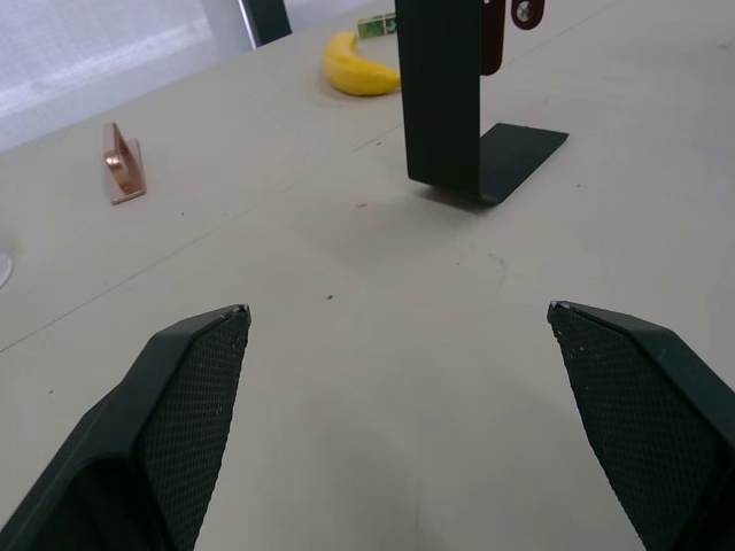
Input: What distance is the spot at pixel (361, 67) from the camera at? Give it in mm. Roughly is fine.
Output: 425
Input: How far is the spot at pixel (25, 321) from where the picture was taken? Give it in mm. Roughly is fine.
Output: 282
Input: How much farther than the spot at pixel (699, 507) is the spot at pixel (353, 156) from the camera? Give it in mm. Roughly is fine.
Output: 298
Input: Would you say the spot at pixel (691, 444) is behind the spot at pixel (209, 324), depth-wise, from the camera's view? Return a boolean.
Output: false
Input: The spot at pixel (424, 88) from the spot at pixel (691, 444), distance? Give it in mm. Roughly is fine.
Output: 217
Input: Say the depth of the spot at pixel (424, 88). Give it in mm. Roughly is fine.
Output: 239
